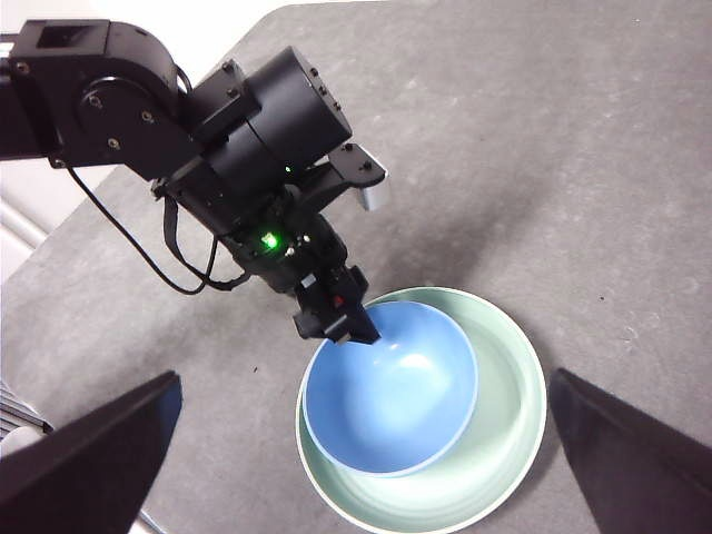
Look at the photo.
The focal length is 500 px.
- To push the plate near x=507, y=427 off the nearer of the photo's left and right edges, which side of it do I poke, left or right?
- Left
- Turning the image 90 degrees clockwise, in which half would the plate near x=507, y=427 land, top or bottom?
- Bottom
